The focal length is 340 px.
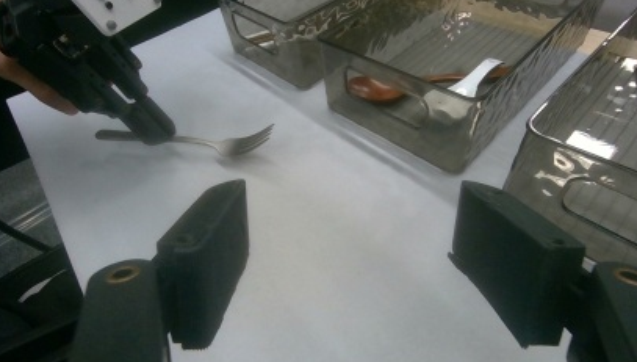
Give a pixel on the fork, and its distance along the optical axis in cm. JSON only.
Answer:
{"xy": [224, 144], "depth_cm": 32.4}

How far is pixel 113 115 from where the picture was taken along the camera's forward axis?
11.09 inches

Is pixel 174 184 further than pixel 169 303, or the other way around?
pixel 174 184

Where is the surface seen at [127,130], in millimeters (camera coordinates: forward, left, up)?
(368, 207, 54)

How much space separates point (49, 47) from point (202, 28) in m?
0.306

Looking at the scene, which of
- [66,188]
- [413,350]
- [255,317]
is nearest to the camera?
[413,350]

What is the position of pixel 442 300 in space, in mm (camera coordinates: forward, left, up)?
(214, -78, -75)

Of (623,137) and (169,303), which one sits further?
(623,137)

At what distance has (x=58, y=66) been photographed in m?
0.237

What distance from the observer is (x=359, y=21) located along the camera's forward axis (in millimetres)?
318

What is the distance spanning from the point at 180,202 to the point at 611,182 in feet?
0.975

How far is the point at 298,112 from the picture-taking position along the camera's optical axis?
353 mm

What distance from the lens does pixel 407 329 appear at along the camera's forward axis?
206mm

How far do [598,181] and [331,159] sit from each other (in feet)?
0.615

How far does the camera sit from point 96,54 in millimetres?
273

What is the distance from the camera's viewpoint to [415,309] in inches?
8.38

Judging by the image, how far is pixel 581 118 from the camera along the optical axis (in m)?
0.296

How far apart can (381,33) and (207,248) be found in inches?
13.35
